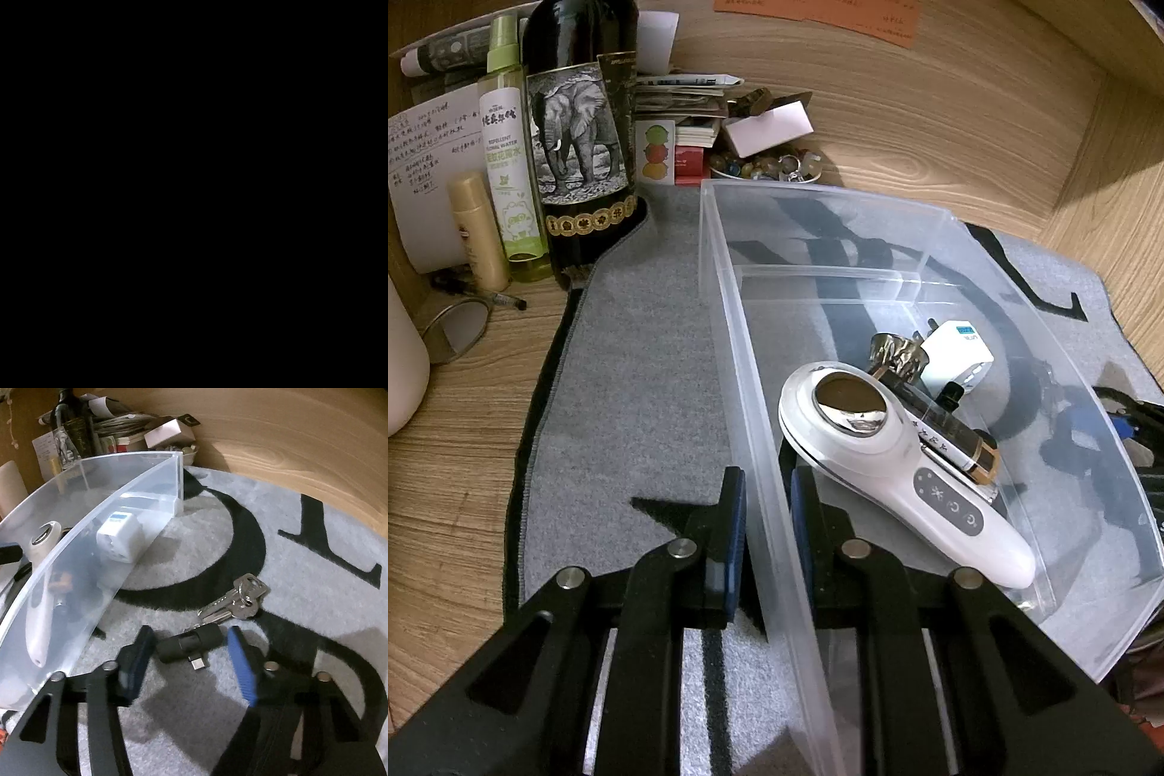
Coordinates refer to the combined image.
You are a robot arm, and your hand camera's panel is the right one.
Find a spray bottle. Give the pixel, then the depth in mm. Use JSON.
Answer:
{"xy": [511, 161], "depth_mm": 160}

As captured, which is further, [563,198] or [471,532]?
[563,198]

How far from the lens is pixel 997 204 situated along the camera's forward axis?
0.409 m

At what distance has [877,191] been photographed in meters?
0.392

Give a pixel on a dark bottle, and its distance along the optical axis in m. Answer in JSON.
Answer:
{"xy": [950, 433], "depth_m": 0.152}

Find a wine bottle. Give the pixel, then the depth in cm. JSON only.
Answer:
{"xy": [579, 138], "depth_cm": 14.4}

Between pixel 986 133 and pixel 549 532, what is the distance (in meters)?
0.566

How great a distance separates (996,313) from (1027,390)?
0.048m

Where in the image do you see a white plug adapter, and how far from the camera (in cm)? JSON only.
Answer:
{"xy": [958, 356], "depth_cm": 17.7}

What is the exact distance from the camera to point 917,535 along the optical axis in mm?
138

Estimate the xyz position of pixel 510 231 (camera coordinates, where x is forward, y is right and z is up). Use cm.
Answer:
(19.8, -19.4, 11.5)

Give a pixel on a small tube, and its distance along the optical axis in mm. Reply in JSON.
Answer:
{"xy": [478, 231], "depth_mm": 180}

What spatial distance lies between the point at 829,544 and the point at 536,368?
19.6 centimetres

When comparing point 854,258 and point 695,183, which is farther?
point 695,183

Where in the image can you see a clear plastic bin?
(890, 239)

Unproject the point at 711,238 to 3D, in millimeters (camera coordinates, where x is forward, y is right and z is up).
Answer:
(140, -26, 62)

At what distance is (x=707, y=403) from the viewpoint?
178 millimetres

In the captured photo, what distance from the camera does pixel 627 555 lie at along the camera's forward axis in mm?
127

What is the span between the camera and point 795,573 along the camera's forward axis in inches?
2.69

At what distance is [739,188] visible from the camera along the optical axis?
0.172m

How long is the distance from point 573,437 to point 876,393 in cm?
13.9

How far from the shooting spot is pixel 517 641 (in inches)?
1.66

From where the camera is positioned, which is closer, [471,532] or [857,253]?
[471,532]
